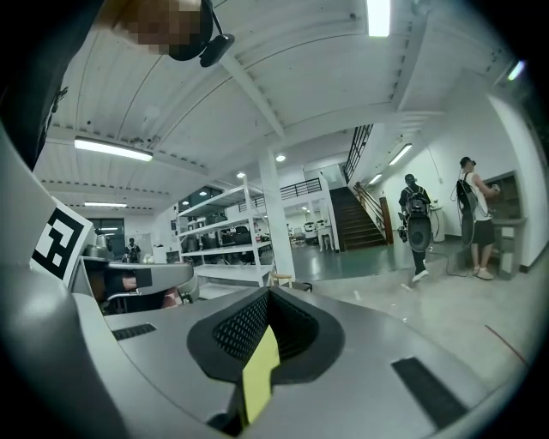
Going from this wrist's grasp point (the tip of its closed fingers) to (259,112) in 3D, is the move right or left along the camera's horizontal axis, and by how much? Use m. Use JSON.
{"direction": "left", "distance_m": 0.191}

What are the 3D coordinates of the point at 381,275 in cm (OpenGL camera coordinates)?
(153.9, -78.1, -143.0)

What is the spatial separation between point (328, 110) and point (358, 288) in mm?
2776

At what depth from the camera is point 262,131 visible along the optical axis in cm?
196.8

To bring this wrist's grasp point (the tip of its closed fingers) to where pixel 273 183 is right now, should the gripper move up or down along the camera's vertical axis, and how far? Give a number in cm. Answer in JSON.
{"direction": "up", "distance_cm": 67.6}

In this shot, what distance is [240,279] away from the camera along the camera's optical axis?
5.509ft

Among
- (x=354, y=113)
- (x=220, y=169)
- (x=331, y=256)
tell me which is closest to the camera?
(x=354, y=113)

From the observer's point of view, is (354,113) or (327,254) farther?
(327,254)

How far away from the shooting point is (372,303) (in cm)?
124.7

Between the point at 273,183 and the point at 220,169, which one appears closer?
the point at 273,183

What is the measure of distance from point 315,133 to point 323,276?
234.0 cm

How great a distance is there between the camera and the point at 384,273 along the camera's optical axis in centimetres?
141.3

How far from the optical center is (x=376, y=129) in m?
1.970

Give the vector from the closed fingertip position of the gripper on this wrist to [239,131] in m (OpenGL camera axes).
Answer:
(-0.547, 1.542, -1.755)

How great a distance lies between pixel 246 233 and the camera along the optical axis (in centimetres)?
286.8

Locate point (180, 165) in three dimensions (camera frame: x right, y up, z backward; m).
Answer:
(-1.752, 1.059, -2.024)

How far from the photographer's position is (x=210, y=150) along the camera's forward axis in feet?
6.952

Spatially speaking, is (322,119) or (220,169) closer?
(322,119)

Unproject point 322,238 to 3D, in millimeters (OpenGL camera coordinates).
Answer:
(1631, -600, -4100)

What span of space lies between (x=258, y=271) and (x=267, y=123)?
2.262m

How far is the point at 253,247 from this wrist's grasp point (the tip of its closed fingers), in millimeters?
1590

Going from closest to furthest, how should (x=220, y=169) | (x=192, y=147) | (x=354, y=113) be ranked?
(x=354, y=113) < (x=192, y=147) < (x=220, y=169)

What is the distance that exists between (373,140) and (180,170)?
4.395 meters

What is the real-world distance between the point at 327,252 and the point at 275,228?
2244 mm

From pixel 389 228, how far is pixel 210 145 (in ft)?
14.879

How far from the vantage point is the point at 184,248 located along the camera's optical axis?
487.8cm

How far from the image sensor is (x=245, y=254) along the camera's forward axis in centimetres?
286.5
